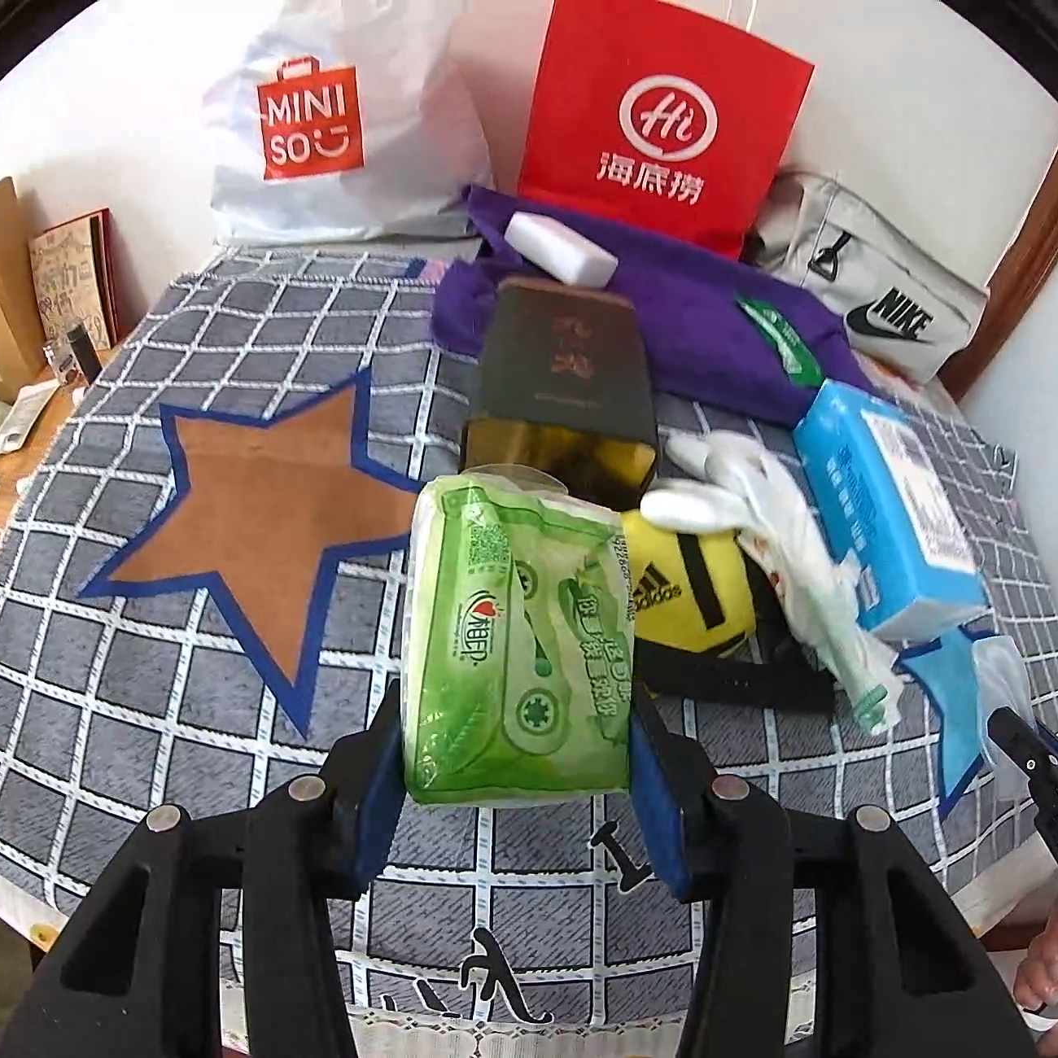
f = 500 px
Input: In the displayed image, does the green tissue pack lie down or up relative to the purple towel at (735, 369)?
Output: Down.
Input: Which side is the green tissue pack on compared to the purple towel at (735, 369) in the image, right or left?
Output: Left.
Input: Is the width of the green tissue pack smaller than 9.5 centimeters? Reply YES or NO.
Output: YES.
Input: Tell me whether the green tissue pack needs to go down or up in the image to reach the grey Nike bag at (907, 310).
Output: Up.
